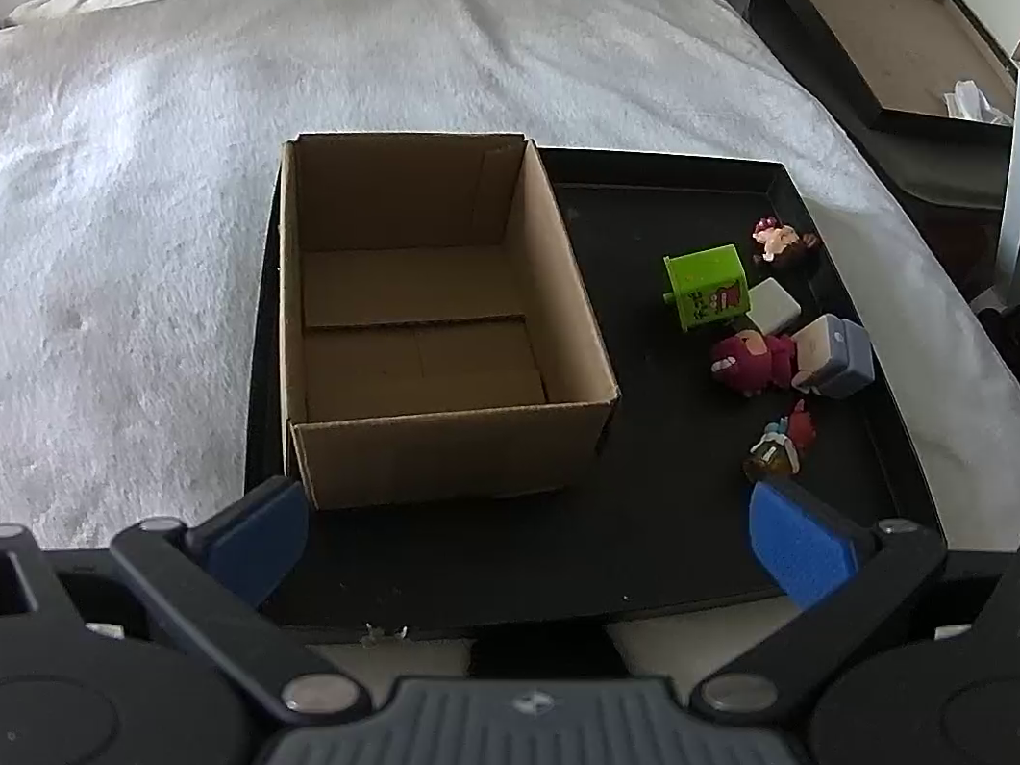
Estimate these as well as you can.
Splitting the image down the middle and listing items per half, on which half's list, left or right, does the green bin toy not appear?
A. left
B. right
A
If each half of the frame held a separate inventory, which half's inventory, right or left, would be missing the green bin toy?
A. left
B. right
A
